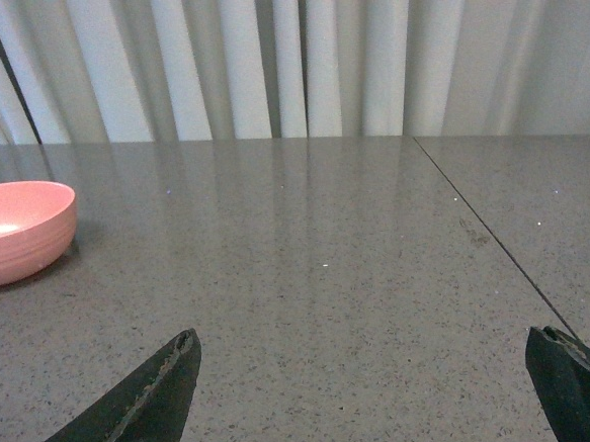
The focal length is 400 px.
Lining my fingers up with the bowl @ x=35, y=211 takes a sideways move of 29.1 centimetres left.
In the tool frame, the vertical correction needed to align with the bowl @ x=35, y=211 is 9.9 centimetres down.
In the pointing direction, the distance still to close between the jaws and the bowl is 28.6 centimetres.
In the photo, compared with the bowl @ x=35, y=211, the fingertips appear lower.
